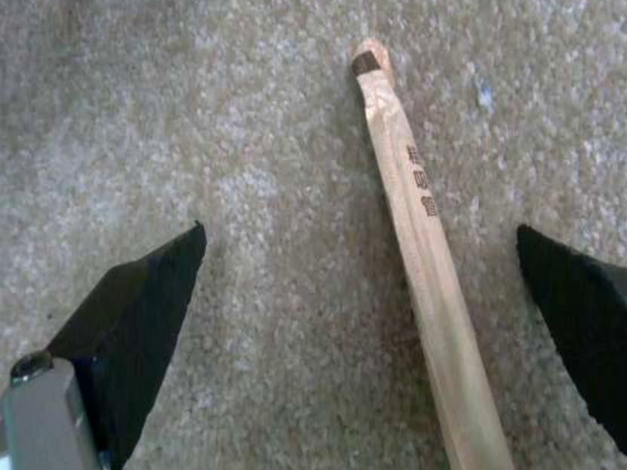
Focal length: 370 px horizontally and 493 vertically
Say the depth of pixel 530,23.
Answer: 13.1 centimetres
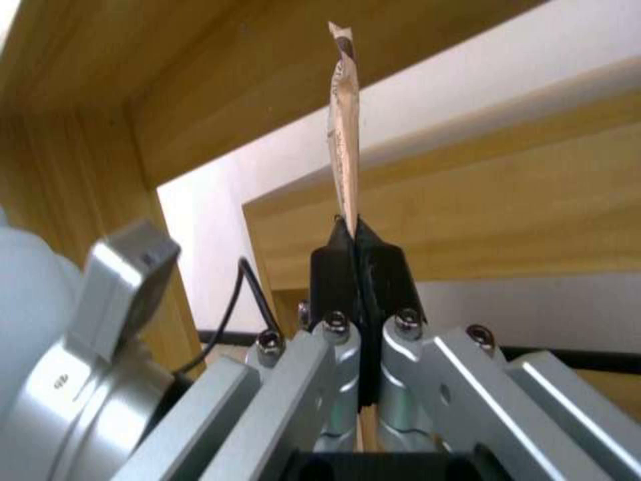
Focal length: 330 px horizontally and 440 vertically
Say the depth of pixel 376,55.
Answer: 47.7 centimetres
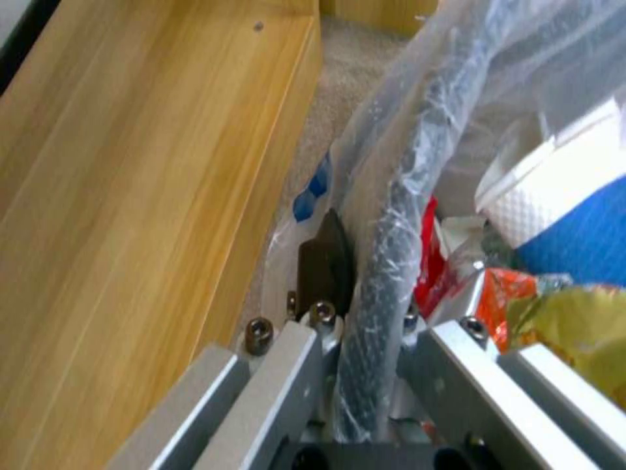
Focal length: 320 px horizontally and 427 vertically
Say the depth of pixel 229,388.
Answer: 8.0 centimetres
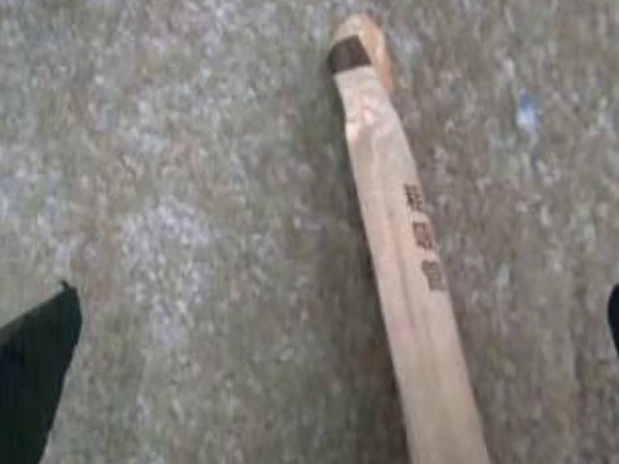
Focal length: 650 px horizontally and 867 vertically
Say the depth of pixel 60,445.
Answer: 15.3 centimetres
